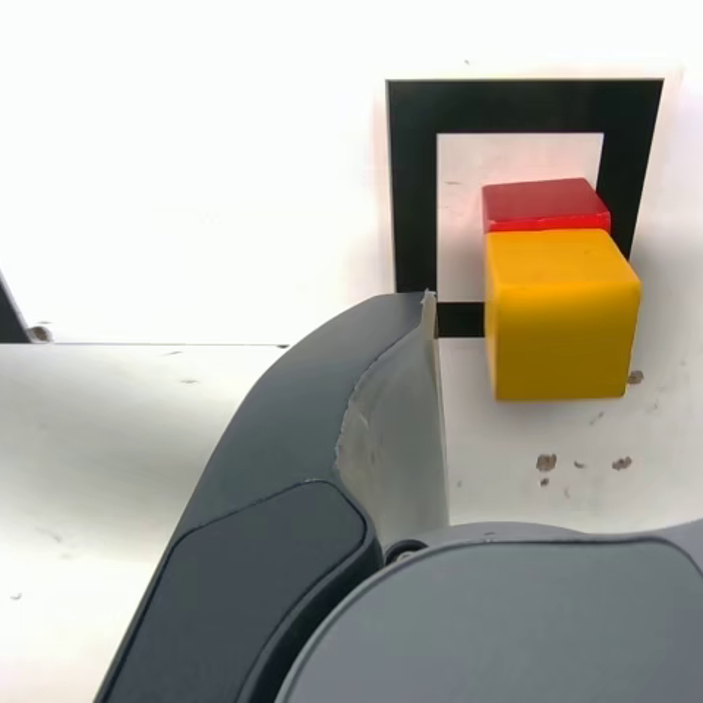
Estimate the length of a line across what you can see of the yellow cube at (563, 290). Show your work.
Physical size ≈ 5.4 cm
Edges: (563, 230), (563, 399)
Size in the image = 399 - 230 = 169 px
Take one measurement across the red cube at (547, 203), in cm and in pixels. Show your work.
Physical size ≈ 4.1 cm
Edges: (484, 205), (602, 203)
Size in the image = √((602 - 484)² + (205 - 203)²) = 118 px
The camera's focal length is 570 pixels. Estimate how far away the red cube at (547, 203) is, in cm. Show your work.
Depth = focal length × physical size / size in the image = 570 × 4.1 / 118 = 19.8 cm
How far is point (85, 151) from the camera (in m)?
0.215
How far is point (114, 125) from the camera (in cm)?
20.9
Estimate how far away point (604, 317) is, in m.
0.160
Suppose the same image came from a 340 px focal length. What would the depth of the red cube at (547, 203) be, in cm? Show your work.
Depth = focal length × physical size / size in the image = 340 × 4.1 / 118 = 11.8 cm
